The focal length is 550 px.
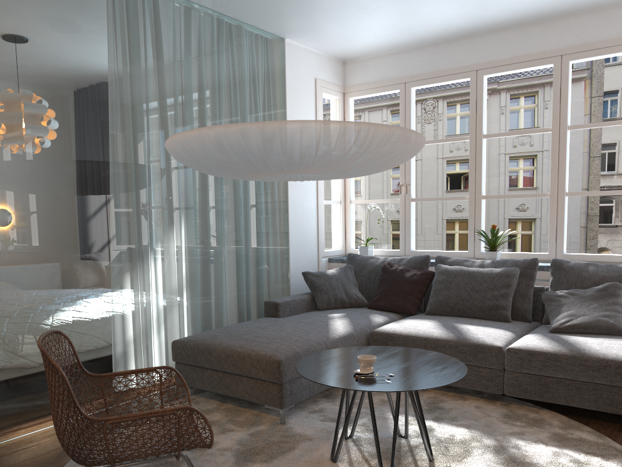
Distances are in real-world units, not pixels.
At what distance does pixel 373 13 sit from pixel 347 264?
210 cm

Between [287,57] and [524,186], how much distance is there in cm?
5733

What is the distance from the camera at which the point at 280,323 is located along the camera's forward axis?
404 centimetres

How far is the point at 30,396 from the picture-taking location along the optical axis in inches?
123

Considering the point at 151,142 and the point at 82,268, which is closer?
the point at 82,268

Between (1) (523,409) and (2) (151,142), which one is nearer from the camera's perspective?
(1) (523,409)

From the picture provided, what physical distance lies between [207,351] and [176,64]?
80.2 inches

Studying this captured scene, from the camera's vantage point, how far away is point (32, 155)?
3.18 metres

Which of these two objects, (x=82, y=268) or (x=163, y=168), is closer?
(x=82, y=268)

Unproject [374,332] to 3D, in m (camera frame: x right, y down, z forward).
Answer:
(0.46, 0.71, 3.91)

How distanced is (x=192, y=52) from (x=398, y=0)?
5.09 ft

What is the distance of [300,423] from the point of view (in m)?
3.18

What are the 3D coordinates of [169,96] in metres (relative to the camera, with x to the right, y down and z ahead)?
(-0.99, -0.96, 3.97)

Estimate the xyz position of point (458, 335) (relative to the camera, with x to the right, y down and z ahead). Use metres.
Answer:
(0.98, 0.67, 3.64)

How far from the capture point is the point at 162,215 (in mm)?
3908

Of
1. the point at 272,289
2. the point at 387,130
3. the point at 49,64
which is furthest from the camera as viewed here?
the point at 272,289

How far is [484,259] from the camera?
498 centimetres

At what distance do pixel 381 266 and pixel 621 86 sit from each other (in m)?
57.5

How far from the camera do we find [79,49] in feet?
11.2

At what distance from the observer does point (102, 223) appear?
3.52 m

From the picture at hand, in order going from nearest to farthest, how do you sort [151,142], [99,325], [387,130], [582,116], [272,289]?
[387,130], [99,325], [151,142], [272,289], [582,116]

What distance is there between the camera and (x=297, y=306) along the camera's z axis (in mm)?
4568

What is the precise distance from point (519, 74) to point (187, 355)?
61.1m
